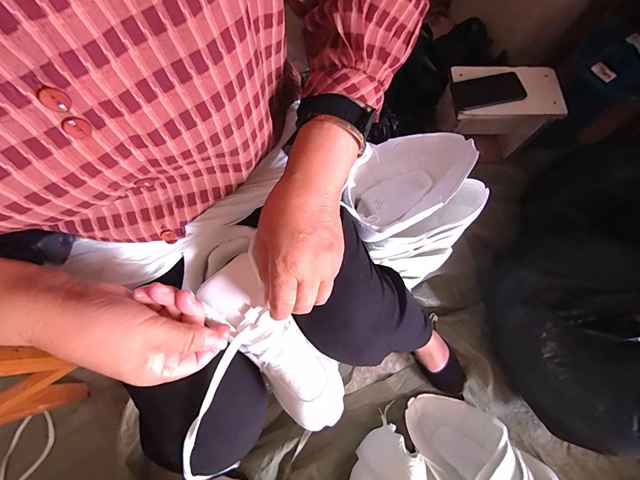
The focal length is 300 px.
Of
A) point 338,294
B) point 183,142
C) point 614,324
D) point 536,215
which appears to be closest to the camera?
point 183,142

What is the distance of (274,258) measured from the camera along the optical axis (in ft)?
0.836

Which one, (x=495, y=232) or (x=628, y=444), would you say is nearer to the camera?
(x=628, y=444)

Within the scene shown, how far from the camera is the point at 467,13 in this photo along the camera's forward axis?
915 mm

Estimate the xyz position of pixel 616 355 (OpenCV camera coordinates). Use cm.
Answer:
(53.2, 20.8, 53.8)

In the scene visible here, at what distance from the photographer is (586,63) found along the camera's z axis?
0.685 m

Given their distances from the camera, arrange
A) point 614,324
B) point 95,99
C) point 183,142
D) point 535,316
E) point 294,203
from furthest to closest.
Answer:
point 535,316 > point 614,324 > point 294,203 > point 183,142 > point 95,99

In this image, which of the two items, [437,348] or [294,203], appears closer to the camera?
[294,203]

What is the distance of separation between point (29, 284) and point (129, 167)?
0.112 metres

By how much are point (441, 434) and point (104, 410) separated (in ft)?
2.513

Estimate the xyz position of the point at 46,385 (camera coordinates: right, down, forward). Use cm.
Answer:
(-53.6, 28.6, 59.2)

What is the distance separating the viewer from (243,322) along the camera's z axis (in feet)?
0.997

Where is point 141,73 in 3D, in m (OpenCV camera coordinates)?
(-0.102, -0.096, 0.174)

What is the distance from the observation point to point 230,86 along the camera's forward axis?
0.679ft

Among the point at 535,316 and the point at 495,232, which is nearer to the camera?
the point at 535,316

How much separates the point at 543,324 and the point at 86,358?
745 millimetres

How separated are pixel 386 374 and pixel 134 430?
581 mm

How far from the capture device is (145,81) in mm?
177

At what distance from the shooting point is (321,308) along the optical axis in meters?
0.325

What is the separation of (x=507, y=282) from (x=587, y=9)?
0.627m

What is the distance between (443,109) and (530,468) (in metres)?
0.821

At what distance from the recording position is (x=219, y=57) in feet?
0.623

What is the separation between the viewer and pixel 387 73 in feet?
0.907
